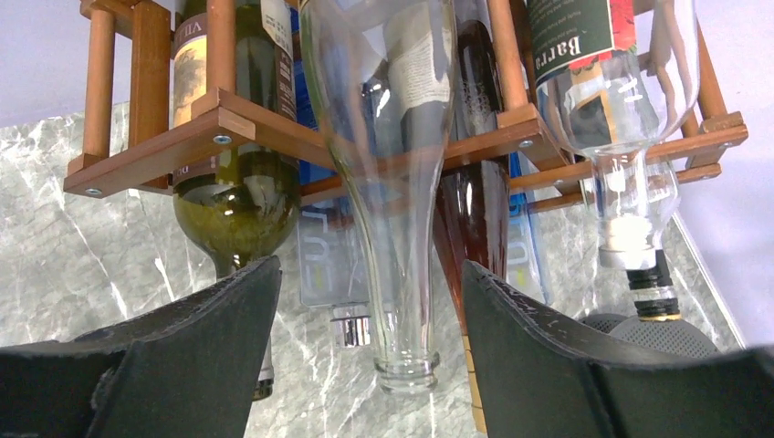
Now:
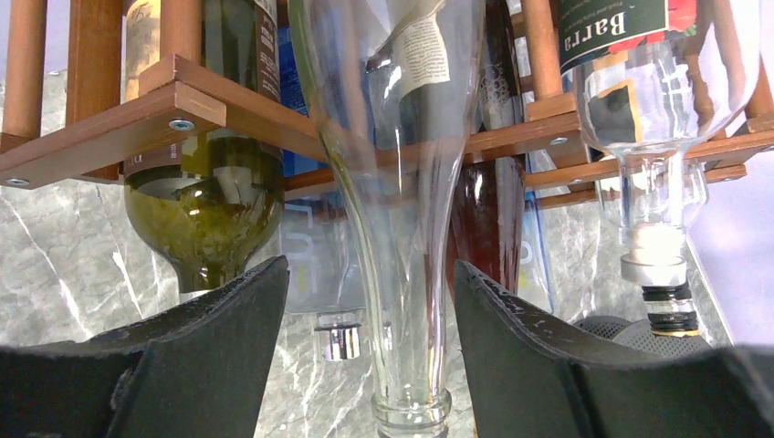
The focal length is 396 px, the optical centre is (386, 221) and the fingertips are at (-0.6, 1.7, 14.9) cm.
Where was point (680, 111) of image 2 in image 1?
[638, 116]
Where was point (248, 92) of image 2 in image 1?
[272, 114]
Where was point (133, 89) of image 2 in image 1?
[181, 115]
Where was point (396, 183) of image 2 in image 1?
[392, 186]
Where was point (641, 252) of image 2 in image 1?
[613, 240]
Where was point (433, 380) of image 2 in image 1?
[422, 343]
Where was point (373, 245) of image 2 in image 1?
[374, 239]
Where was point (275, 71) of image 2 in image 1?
[291, 97]
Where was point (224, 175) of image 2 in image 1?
[252, 183]
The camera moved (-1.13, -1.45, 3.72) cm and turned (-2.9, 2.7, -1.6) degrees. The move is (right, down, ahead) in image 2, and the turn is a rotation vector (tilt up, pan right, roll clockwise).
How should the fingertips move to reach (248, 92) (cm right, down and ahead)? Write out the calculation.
Same point in image 1: (272, 114)
Lens distortion: small
Corrected for the turn = (272, 114) rotated by (2.9, -2.7, 1.6) degrees = (253, 87)
Parallax in x = 253 - 248 = 5 px, too small to triangulate
Estimated depth ≈ 14.6 cm
Right of the camera = (x - centre x) * depth / focal length = (248 - 386) * 14.6 / 396 = -5.1 cm
Down from the camera = (y - centre y) * depth / focal length = (92 - 221) * 14.6 / 396 = -4.8 cm
Offset = (right, down, depth) - fingertips = (-5.1, -4.8, 14.6) - (-0.6, 1.7, 14.9) = (-4.5, -6.5, -0.3) cm
If I closed now, would that point be between the fingertips? no
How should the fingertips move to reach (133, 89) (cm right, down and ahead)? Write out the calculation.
Same point in image 1: (181, 115)
Lens distortion: small
Corrected for the turn = (181, 115) rotated by (2.9, -2.7, 1.6) degrees = (157, 84)
Parallax in x = 157 - 133 = 24 px
Pixels from centre = 157 - 386 = -229 px
Depth = (focal length * move right - pixels from centre * move ahead) / parallax = (396 * (-1.13) - (-229) * 3.72) / 24 = (-447.48 - (-851.88)) / 24 = 404.4 / 24 = 16.8 cm
Right of the camera = (x - centre x) * depth / focal length = (133 - 386) * 16.8 / 396 = -10.7 cm
Down from the camera = (y - centre y) * depth / focal length = (89 - 221) * 16.8 / 396 = -5.6 cm
Offset = (right, down, depth) - fingertips = (-10.7, -5.6, 16.8) - (-0.6, 1.7, 14.9) = (-10.1, -7.3, 1.9) cm
If I closed now, would that point be between the fingertips? no
